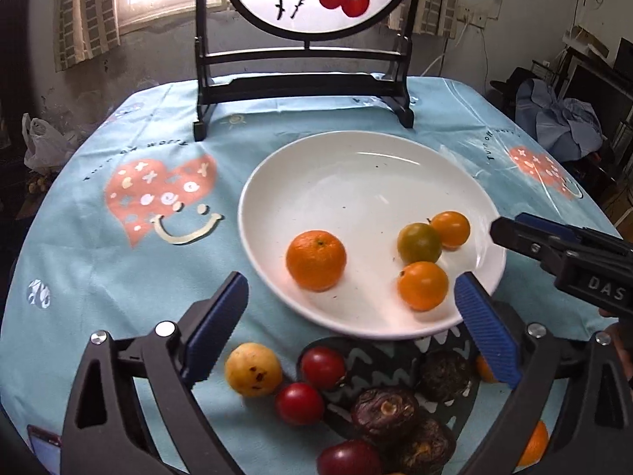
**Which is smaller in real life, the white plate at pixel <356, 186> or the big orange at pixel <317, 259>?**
The big orange.

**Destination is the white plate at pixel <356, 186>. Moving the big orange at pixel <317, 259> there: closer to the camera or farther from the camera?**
Farther.

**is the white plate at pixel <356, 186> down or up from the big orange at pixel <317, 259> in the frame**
Up.

